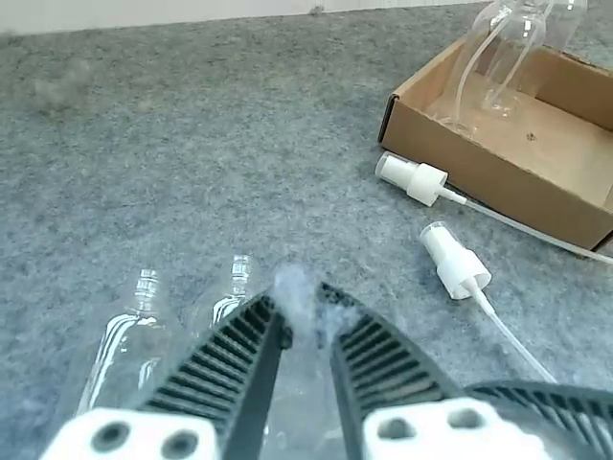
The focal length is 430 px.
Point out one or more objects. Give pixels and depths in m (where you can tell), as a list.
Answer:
- cardboard box (479, 163): 0.250 m
- clear bottle (299, 369)

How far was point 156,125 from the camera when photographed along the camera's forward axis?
262mm

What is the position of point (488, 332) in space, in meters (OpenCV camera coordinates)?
(0.086, 0.048, 0.206)

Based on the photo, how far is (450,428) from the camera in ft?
0.25

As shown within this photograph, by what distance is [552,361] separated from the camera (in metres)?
0.20

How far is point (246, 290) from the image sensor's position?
20.0 cm

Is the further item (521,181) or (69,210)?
(521,181)

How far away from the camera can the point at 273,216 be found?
23.1 centimetres

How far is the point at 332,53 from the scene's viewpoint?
0.33 metres

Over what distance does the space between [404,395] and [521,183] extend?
195mm

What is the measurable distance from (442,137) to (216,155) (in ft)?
0.43

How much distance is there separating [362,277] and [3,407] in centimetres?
15.8

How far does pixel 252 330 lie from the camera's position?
0.11 m

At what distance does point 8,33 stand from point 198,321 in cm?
26.3

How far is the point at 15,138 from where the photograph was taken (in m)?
0.24

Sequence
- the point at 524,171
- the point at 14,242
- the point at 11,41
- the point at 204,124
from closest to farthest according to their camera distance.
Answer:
the point at 14,242 < the point at 524,171 < the point at 204,124 < the point at 11,41

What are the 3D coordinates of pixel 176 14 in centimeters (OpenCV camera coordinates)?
(-10.0, -16.7, 33.5)

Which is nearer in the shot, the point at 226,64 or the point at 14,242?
the point at 14,242
